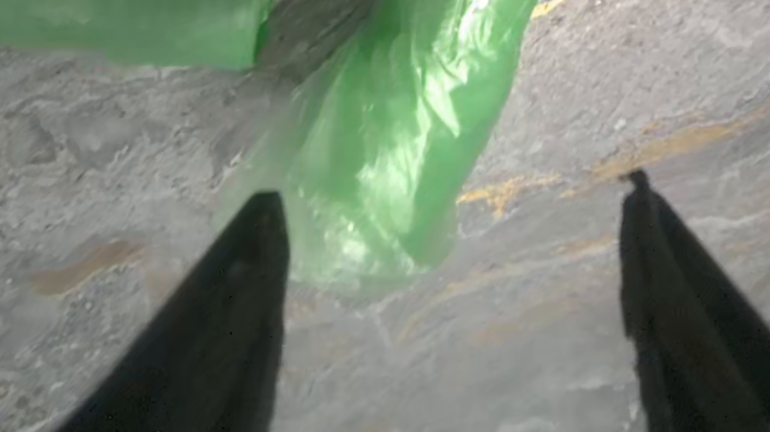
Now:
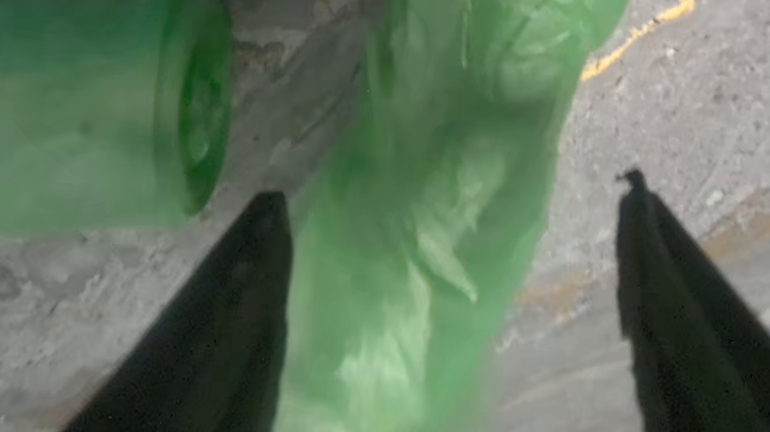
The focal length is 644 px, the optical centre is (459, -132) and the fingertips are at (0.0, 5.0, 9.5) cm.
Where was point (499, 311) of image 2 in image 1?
[467, 161]
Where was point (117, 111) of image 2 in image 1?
out of view
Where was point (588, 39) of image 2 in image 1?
out of view
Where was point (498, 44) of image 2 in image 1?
out of view
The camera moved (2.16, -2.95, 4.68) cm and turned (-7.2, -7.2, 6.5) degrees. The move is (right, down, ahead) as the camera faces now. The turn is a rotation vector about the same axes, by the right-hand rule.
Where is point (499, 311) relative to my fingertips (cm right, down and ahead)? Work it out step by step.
Match in image 1: (467, 161)
Lens distortion: small
With the camera's turn undone = (467, 161) rotated by (7.2, 7.2, -6.5) degrees = (574, 64)
Shift in y = 64 - 311 = -247 px
Pixels from centre = 64 - (-132) = 196 px
Depth = (focal length × move down - pixels from centre × move ahead) / shift = (644 × (-2.95) - 196 × 4.68) / (-247) = (-1899.8 - 917.28) / (-247) = -2817.08 / (-247) = 11.4 cm
Right of the camera ≈ 0.7 cm
Down from the camera ≈ 7.4 cm
Offset = (right, down, depth) - fingertips = (0.7, 7.4, 11.4) - (0.0, 5.0, 9.5) = (0.7, 2.4, 1.9) cm
Between the fingers? no
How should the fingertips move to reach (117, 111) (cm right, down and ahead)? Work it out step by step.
Match in image 1: out of view, so can't triangulate
Depth by eye ≈ 10.0 cm
Right of the camera ≈ -5.3 cm
Down from the camera ≈ 3.5 cm
Offset = (right, down, depth) - fingertips = (-5.3, 3.5, 10.0) - (0.0, 5.0, 9.5) = (-5.3, -1.5, 0.5) cm
Between the fingers? no
